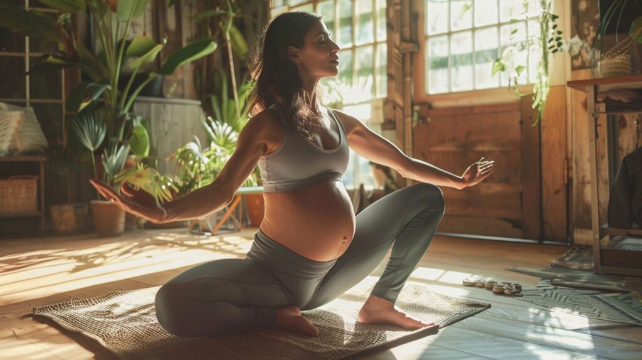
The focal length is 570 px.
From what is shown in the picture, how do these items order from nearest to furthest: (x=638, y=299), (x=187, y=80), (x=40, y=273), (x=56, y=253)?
(x=638, y=299), (x=40, y=273), (x=56, y=253), (x=187, y=80)

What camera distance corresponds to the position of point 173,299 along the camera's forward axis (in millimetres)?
1586

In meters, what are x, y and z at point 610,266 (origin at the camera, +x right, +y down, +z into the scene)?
(1.48, 0.44, 2.89)

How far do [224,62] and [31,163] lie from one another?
2246 millimetres

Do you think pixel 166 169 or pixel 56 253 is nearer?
pixel 56 253

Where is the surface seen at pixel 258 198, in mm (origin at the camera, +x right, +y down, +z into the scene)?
(-580, 172, 5277)

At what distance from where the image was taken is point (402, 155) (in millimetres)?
2039

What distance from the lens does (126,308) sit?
7.25 feet

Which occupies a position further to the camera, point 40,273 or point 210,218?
point 210,218

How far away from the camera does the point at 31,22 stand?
4.53 m

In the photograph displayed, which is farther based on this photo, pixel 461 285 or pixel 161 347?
pixel 461 285

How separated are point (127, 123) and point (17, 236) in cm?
131

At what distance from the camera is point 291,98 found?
1.78m

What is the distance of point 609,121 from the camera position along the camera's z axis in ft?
12.0

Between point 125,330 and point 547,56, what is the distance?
306 centimetres

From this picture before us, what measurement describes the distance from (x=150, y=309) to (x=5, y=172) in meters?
3.49

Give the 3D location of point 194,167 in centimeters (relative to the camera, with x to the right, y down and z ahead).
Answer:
(-108, -11, 480)

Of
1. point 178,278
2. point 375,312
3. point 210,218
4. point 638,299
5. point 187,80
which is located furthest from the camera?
point 187,80

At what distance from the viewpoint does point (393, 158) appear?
204 cm

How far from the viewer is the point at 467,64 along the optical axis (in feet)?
14.1

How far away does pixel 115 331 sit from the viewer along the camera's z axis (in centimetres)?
189

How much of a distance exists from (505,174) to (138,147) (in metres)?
3.08

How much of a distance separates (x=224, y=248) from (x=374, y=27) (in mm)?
2334
